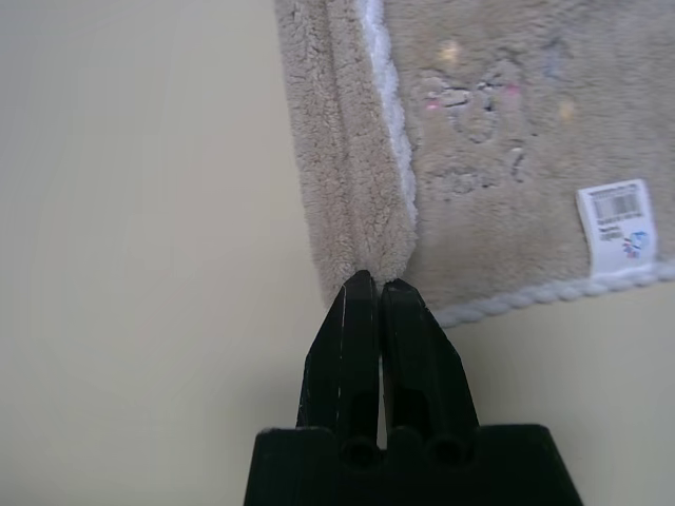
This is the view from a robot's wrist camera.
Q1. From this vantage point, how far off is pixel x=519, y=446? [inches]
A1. 2.6

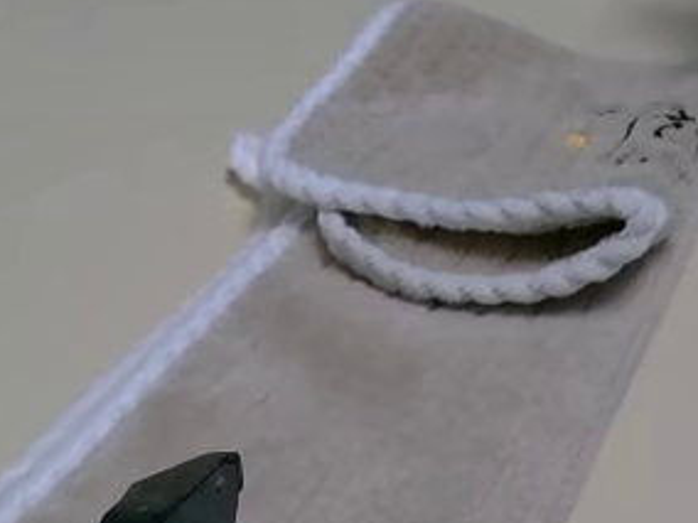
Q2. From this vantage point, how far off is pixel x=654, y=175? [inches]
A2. 12.0

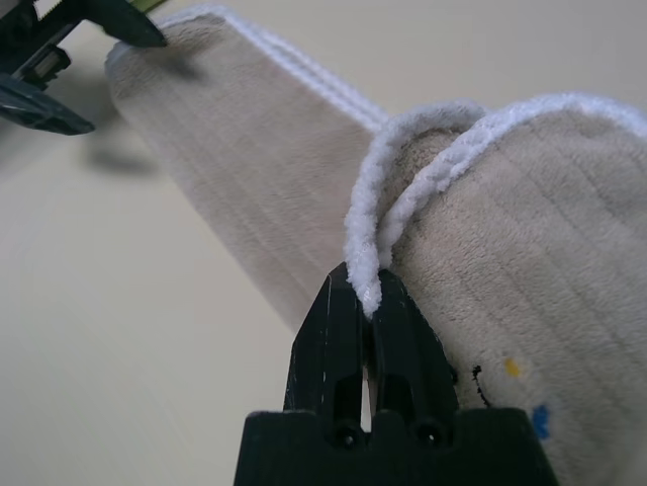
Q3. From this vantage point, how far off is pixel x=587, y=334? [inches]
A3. 5.0

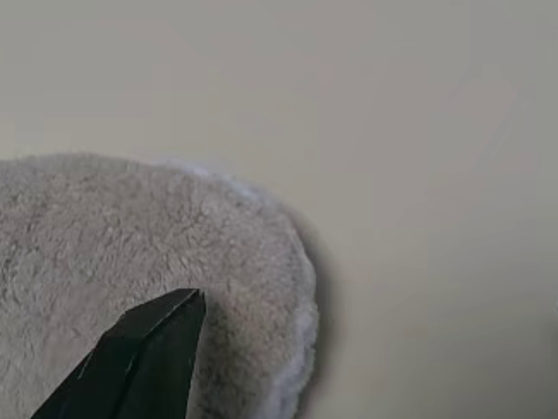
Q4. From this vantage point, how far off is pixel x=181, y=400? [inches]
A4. 4.4

